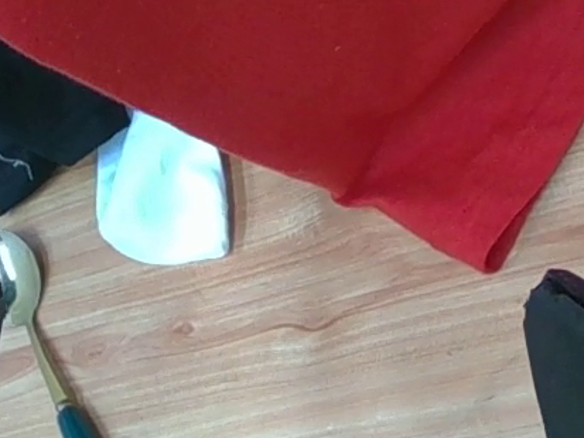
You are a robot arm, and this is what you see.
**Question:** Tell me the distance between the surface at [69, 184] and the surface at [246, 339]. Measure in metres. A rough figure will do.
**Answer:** ~0.13 m

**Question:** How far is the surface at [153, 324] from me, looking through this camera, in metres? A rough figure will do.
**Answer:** ~0.38 m

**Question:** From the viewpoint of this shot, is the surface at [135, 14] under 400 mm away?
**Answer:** Yes

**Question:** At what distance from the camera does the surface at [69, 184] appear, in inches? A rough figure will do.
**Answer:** ~17 in

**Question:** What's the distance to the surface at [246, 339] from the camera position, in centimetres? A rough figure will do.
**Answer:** ~36 cm

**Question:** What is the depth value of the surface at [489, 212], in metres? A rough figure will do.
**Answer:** ~0.32 m

